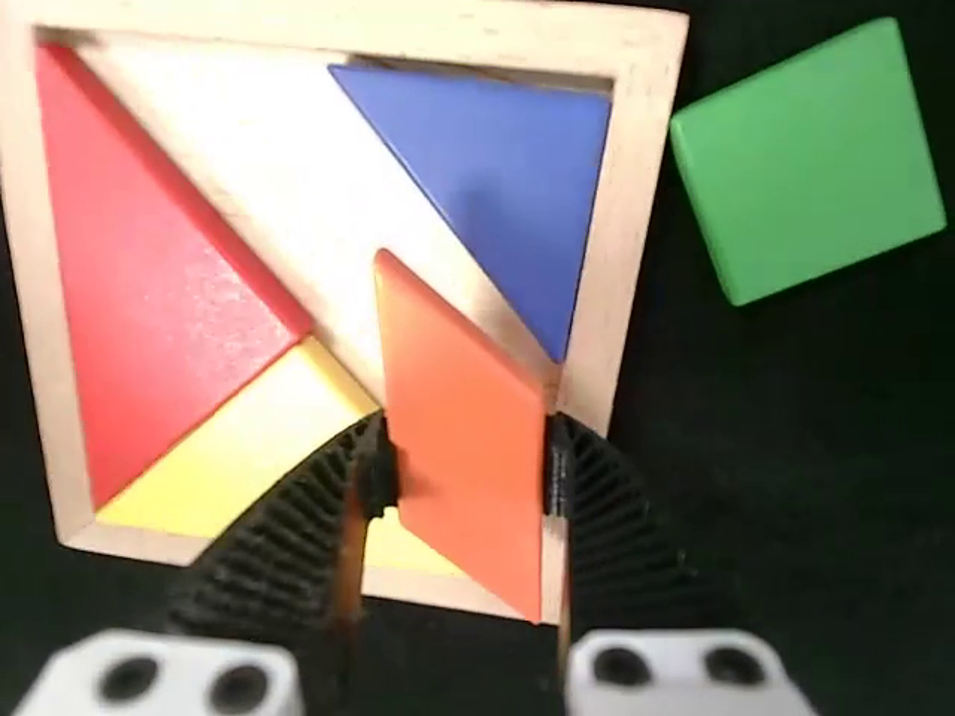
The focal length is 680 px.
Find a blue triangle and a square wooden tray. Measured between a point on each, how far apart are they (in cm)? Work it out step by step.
Blue triangle: at (493, 166), depth ≈ 11.7 cm
Square wooden tray: at (634, 224), depth ≈ 11.8 cm
Offset in the image plane ≈ 2.7 cm
Depth offset = 11.8 - 11.7 = 0.1 cm
Distance = √(offset in the image plane² + depth offset²) = √(2.7² + 0.1²) = 2.7 cm
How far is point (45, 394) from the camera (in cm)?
14.6
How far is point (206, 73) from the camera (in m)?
0.12
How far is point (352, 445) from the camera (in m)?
0.12
